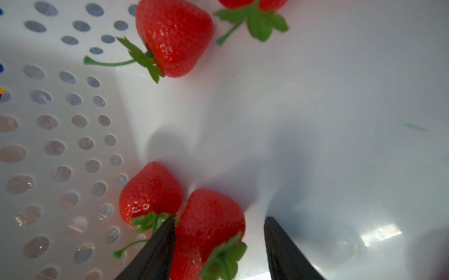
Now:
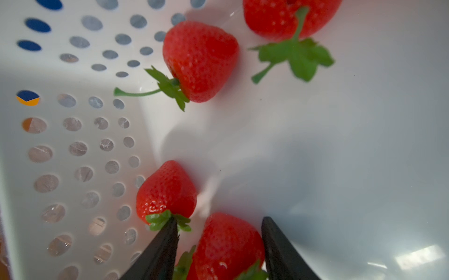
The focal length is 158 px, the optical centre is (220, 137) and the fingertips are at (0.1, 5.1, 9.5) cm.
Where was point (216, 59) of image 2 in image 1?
[187, 29]
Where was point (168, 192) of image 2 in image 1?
[149, 191]
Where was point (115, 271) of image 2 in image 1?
[97, 271]
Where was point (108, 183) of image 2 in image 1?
[88, 183]
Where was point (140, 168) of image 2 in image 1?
[123, 167]
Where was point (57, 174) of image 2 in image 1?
[31, 175]
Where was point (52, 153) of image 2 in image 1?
[25, 152]
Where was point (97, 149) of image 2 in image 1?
[76, 146]
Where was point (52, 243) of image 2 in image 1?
[27, 246]
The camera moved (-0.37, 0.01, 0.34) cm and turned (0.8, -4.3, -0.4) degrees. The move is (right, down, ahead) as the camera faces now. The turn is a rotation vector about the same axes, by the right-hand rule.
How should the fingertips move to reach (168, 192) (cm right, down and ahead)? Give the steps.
In image 1: (149, 191)
Lens distortion: small
Without the rotation = (149, 191) rotated by (-0.8, 4.3, 0.4) degrees = (162, 191)
Disparity in x = 162 - 168 = -6 px, too small to triangulate
Depth ~ 9.8 cm
Right of the camera ~ -3.2 cm
Down from the camera ~ 3.2 cm
Offset = (right, down, depth) - fingertips = (-3.2, 3.2, 9.8) - (0.1, 5.1, 9.5) = (-3.3, -1.9, 0.3) cm
Would the fingertips close on that exact spot? maybe
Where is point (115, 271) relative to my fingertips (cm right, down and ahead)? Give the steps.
In image 1: (97, 271)
Lens distortion: small
Without the rotation = (97, 271) rotated by (-0.8, 4.3, 0.4) degrees = (113, 267)
Disparity in y = 267 - 271 = -4 px, too small to triangulate
Depth ~ 9.2 cm
Right of the camera ~ -6.1 cm
Down from the camera ~ 7.4 cm
Offset = (right, down, depth) - fingertips = (-6.1, 7.4, 9.2) - (0.1, 5.1, 9.5) = (-6.2, 2.3, -0.3) cm
Would the fingertips close on that exact spot? no
